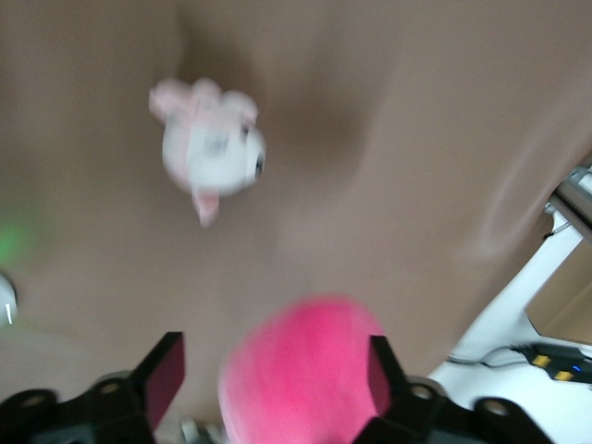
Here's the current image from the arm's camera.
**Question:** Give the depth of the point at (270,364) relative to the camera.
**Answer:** 200 mm

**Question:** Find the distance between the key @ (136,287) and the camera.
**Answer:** can't see any key

